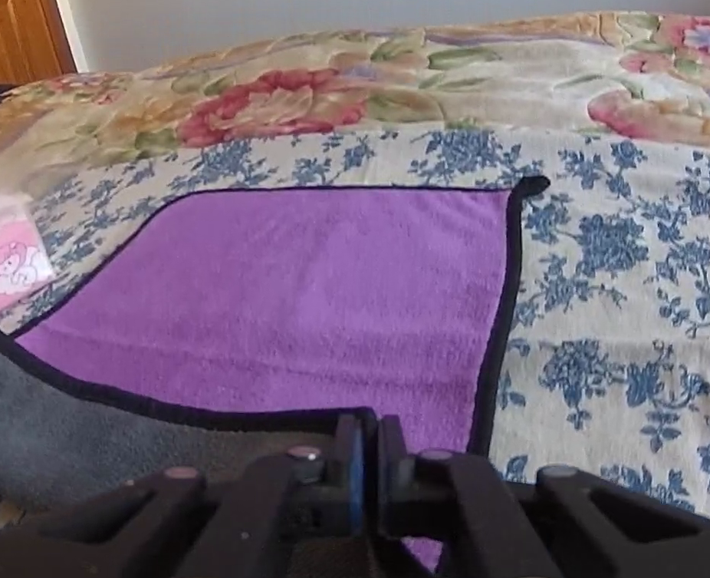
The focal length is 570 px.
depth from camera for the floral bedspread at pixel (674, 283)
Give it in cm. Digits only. 28.2
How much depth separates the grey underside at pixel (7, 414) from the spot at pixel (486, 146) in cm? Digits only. 25.4
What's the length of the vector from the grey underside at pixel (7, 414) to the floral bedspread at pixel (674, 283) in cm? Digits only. 33.3
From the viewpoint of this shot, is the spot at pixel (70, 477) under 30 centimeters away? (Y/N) Y
